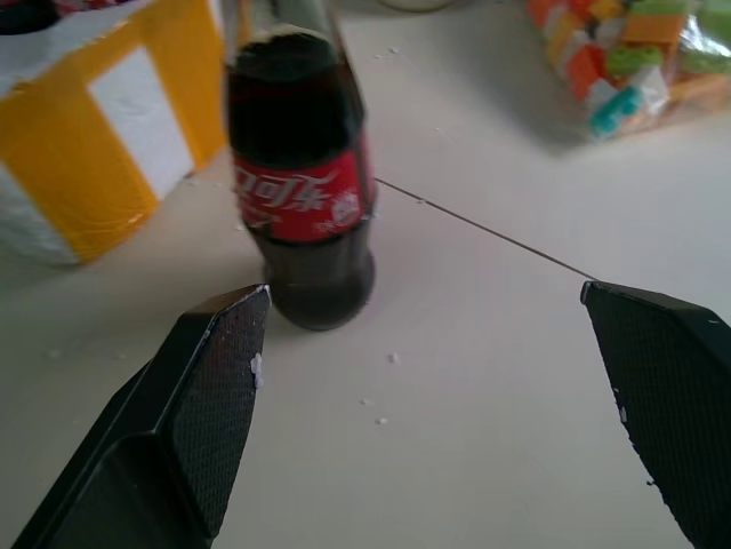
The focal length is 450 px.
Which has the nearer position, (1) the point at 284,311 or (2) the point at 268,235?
(2) the point at 268,235

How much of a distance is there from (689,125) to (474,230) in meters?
0.199

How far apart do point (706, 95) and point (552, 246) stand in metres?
0.188

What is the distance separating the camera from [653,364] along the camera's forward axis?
0.250ft

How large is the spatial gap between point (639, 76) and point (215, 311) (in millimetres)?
324

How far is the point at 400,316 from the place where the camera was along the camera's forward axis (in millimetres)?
240

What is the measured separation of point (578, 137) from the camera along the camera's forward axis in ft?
1.050

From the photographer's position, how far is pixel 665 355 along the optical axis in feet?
0.240

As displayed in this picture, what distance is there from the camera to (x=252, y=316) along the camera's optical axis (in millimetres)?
92

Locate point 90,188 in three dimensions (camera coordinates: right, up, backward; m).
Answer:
(-0.138, 0.044, -0.228)

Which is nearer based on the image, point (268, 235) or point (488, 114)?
point (268, 235)

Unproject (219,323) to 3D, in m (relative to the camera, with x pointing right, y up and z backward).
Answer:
(-0.023, -0.008, -0.075)

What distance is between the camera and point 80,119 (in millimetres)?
207

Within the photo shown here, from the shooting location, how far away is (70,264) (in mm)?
257

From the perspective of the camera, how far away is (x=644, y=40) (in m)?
0.287

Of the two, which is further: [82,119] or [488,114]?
[488,114]

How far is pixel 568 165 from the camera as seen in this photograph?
0.998 ft

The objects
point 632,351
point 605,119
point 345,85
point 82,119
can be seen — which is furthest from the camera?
point 605,119

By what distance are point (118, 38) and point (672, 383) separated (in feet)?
0.830

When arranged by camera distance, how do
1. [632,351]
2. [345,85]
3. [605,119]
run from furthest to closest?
[605,119] → [345,85] → [632,351]

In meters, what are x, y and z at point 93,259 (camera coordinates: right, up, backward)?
(-0.151, 0.008, -0.253)

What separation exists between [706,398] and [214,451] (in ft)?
0.241

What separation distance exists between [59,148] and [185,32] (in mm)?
92
